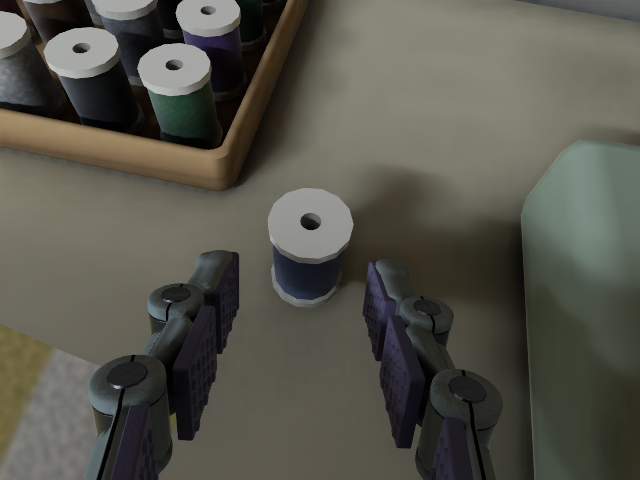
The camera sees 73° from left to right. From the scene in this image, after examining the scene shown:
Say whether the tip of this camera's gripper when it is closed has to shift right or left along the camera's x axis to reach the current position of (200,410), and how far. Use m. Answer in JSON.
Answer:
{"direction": "left", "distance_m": 0.024}

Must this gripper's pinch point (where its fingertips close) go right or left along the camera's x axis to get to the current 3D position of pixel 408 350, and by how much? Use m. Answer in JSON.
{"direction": "right", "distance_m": 0.027}

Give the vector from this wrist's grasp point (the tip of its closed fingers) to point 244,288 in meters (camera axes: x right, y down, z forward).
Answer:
(-0.028, -0.001, 0.055)

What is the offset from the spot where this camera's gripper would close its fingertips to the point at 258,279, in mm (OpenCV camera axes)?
(-22, -5, 58)

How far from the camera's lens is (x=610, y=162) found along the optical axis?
0.165 meters

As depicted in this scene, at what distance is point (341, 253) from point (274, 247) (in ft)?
0.085

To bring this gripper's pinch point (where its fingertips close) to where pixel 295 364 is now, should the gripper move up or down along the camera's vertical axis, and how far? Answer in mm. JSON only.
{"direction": "down", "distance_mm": 28}

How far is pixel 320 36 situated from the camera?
295 mm

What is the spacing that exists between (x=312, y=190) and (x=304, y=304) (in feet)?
0.167

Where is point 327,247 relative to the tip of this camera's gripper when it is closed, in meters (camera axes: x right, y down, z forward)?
(0.008, -0.020, 0.018)

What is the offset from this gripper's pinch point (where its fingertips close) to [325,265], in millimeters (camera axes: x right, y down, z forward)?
(8, -13, 26)

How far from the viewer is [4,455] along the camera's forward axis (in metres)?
0.153

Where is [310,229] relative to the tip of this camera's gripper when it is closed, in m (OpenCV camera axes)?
(0.002, -0.027, 0.035)

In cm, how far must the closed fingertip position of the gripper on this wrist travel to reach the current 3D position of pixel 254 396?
5.4

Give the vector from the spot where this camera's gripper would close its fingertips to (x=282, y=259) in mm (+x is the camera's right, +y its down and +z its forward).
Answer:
(-8, -15, 27)

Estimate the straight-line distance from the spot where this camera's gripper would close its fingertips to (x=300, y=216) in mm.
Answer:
40

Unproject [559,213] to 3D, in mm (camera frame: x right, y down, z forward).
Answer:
(94, -10, 170)

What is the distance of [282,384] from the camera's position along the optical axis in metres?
0.173

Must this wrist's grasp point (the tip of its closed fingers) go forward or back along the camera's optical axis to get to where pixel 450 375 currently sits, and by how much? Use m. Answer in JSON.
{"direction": "back", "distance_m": 0.041}
